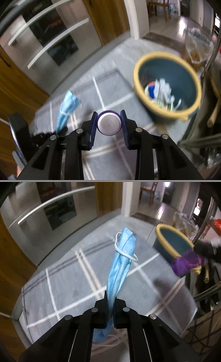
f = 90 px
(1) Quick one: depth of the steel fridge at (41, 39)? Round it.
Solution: Approximately 0.34 m.
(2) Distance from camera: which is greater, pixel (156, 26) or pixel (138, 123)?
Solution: Pixel (156, 26).
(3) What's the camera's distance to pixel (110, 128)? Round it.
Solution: Approximately 0.10 m.
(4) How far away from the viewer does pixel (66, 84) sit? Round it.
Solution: Approximately 0.65 m.
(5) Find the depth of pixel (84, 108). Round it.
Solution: Approximately 0.30 m.
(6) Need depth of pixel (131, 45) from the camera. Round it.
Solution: Approximately 0.80 m.
